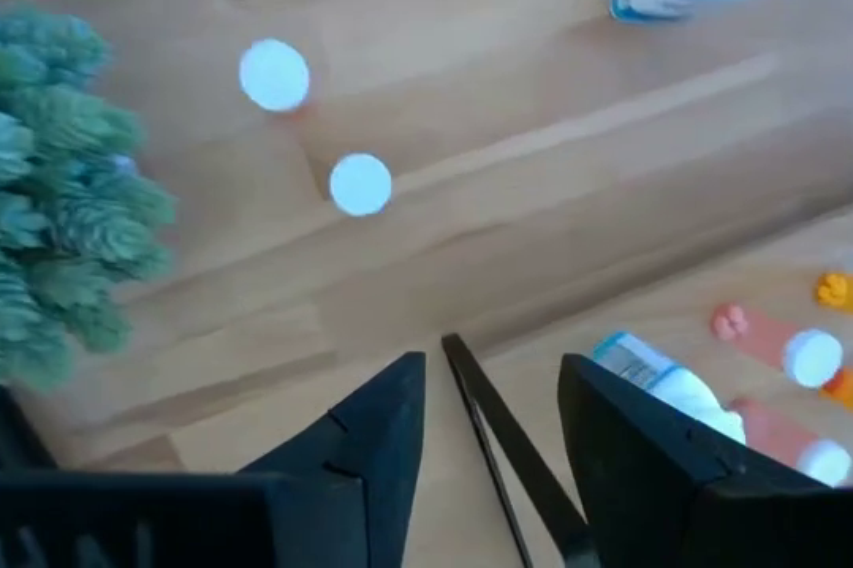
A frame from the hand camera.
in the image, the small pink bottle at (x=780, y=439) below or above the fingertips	Below.
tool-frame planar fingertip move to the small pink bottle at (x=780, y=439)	0.18 m right, 0.13 m down.
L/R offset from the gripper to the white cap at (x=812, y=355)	0.16 m right.
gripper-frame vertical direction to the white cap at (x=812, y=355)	Down.
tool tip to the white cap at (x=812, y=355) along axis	0.12 m.
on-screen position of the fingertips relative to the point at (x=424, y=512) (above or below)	Above.
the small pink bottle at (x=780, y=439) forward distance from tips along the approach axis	0.15 m.
